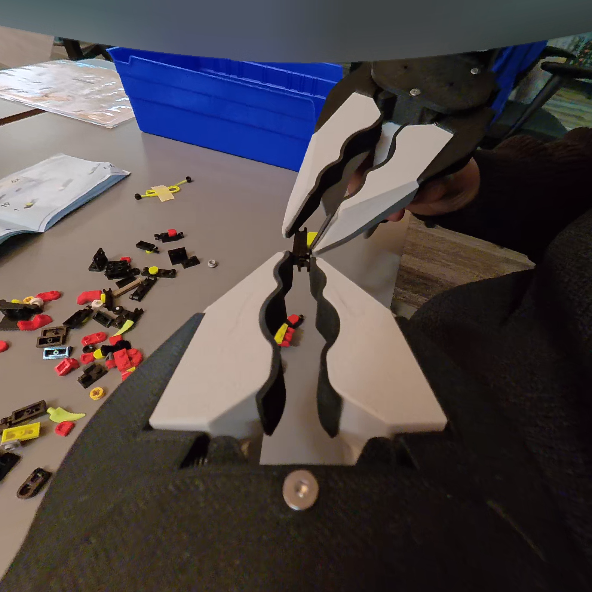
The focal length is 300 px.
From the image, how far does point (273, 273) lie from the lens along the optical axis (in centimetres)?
11.5

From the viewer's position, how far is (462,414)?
0.066 metres

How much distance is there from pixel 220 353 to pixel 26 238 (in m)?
0.330

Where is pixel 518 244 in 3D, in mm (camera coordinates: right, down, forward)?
(217, -51, 283)

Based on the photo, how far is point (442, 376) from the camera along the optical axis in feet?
0.244

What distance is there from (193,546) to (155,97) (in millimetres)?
516

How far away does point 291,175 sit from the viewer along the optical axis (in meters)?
0.437

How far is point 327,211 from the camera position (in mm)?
200

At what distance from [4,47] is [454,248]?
2.941m

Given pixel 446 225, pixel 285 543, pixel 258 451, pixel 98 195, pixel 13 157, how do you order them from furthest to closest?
pixel 13 157
pixel 98 195
pixel 446 225
pixel 258 451
pixel 285 543

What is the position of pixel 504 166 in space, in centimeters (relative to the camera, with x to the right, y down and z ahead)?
(17.5, -10.9, 24.1)

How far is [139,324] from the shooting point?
25.0 centimetres

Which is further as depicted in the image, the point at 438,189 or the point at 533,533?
the point at 438,189

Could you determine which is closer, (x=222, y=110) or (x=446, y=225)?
(x=446, y=225)

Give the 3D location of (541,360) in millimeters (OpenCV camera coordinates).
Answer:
(139, 36, 166)

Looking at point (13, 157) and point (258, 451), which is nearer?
point (258, 451)

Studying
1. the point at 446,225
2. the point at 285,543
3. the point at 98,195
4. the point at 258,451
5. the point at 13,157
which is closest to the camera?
the point at 285,543

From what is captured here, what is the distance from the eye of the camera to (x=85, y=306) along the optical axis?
25.6 cm

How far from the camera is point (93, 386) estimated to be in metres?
0.216

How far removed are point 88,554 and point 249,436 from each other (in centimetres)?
3.3

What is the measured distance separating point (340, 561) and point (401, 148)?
170mm

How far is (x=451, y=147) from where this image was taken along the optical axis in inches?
6.09
